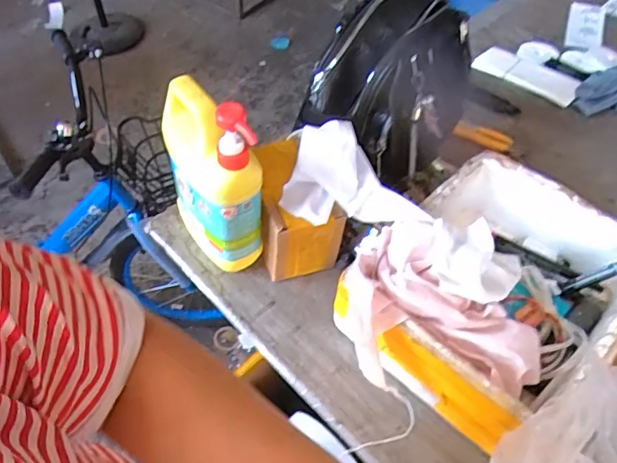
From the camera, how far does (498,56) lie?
3.134ft

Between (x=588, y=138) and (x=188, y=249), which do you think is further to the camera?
(x=588, y=138)

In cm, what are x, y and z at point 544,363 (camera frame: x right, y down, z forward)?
(23.6, 13.5, 54.8)

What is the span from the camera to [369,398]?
551 millimetres

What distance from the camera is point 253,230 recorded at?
0.574 m

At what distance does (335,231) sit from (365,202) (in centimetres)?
5.0

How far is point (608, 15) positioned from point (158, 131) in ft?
3.077

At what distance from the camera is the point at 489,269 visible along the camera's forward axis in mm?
530

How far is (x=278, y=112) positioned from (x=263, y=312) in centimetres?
150.5

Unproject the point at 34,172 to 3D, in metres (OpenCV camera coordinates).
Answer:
(-0.400, -0.086, 0.666)

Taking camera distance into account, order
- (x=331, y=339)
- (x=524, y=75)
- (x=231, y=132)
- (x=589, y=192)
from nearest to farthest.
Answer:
(x=231, y=132), (x=331, y=339), (x=589, y=192), (x=524, y=75)

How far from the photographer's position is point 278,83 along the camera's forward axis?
203.1cm

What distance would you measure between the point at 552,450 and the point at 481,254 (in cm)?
18.3

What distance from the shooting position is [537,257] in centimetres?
65.7

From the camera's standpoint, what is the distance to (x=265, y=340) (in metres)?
0.587

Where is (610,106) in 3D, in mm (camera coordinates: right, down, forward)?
(478, -201, 882)

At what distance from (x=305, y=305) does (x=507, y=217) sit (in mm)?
289

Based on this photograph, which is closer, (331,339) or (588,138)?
(331,339)

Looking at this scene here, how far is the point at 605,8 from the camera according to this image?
1097 mm

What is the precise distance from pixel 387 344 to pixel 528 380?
0.127m

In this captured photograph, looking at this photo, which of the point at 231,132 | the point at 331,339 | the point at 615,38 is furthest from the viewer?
the point at 615,38

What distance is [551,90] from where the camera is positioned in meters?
0.905

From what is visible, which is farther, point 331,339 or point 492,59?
point 492,59
